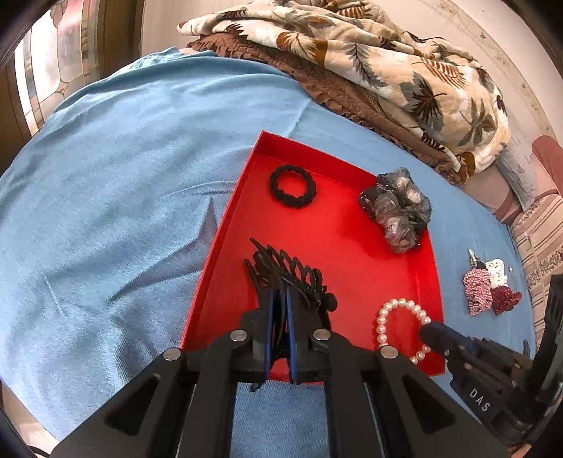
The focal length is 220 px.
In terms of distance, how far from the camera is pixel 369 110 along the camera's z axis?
39.4 cm

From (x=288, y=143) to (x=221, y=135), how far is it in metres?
0.092

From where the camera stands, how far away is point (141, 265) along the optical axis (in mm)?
146

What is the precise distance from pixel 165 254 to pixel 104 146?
0.195m

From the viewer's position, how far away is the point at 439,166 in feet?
1.472

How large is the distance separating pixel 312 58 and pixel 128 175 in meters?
0.416

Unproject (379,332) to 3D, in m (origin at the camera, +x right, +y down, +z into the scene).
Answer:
(0.094, 0.090, 0.173)

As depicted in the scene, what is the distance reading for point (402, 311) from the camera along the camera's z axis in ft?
0.647

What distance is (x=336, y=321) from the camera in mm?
174

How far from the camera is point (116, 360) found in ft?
0.317

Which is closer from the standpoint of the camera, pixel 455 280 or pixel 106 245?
pixel 106 245

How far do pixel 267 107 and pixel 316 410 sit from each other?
1.386 ft

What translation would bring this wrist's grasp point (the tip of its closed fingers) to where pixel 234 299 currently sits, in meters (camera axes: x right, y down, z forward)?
(-0.034, 0.014, 0.028)

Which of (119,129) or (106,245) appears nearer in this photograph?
(106,245)

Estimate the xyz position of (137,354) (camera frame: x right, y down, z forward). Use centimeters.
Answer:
(-9.9, 8.2, 10.9)

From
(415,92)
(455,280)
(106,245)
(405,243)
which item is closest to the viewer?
(106,245)

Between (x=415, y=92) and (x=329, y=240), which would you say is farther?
(x=415, y=92)

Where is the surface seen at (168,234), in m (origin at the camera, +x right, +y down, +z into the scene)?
(-0.095, -0.001, 0.168)

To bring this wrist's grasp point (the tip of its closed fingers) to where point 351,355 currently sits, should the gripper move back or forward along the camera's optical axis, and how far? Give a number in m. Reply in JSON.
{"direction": "back", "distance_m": 0.065}

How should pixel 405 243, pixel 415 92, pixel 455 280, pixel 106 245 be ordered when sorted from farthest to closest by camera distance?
1. pixel 415 92
2. pixel 455 280
3. pixel 405 243
4. pixel 106 245

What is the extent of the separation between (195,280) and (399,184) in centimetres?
24.1

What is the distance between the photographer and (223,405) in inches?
1.77

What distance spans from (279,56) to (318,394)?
2.018 ft

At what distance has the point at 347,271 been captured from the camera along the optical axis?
204 millimetres

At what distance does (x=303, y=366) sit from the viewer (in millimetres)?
66

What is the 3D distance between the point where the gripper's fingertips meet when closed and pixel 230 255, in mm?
64

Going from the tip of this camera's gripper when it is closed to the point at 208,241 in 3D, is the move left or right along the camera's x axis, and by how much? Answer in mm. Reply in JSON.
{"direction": "left", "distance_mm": 60}
